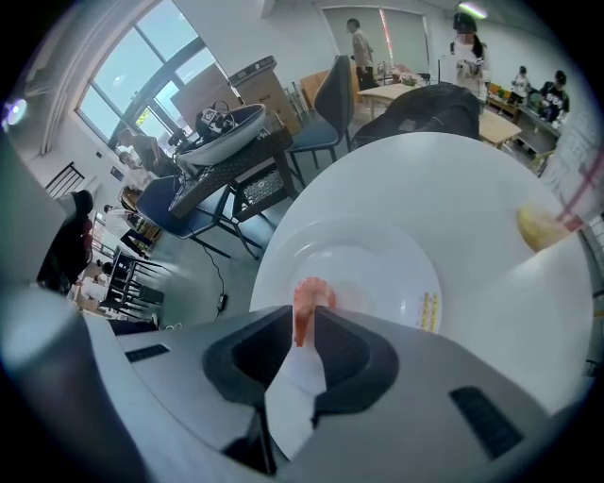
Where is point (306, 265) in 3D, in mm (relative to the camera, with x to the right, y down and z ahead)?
(3, 29, 148)

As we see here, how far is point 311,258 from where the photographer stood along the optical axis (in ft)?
0.484

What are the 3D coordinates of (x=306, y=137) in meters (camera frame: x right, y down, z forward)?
(0.020, -0.658, 0.816)

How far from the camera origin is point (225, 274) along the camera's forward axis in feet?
3.545

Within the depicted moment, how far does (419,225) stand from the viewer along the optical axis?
117 millimetres

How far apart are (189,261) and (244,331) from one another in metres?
1.889

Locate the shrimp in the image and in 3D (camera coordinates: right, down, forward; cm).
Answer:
(307,294), at (0.3, 4.7, 11.2)

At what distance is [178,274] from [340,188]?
2062 millimetres

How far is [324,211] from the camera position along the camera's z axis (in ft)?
0.534

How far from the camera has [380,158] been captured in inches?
6.55

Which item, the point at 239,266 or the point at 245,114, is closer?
the point at 245,114

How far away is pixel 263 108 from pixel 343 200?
40.5 centimetres

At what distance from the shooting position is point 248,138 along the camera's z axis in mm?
343

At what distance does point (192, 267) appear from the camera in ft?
4.307

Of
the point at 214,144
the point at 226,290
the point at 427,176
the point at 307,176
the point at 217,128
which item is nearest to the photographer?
the point at 427,176

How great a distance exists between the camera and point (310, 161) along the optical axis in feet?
4.534

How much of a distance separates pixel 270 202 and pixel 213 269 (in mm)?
899

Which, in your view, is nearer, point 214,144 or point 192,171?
point 214,144

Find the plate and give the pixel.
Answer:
[377,283]
